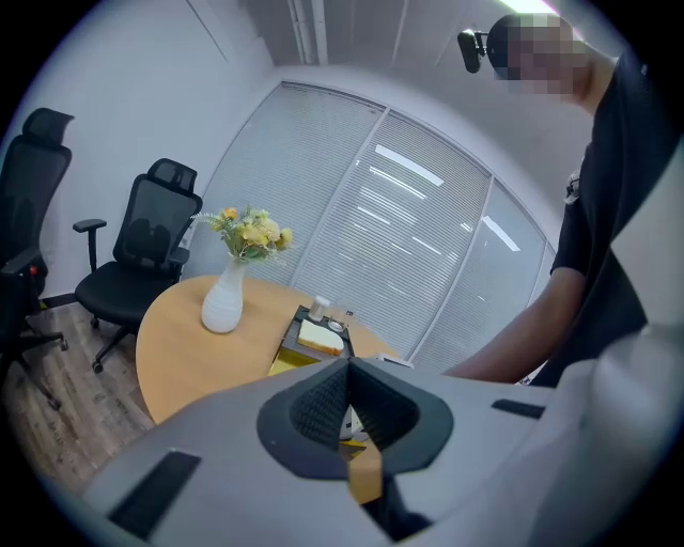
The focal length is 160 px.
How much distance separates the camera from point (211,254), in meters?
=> ~1.152 m.
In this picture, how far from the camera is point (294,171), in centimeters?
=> ~107.4 cm.
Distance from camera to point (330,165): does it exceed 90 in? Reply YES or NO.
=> NO.
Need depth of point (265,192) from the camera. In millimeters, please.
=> ~1095 mm.
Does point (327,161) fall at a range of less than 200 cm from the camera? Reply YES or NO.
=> YES.
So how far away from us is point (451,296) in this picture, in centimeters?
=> ~113.7 cm.
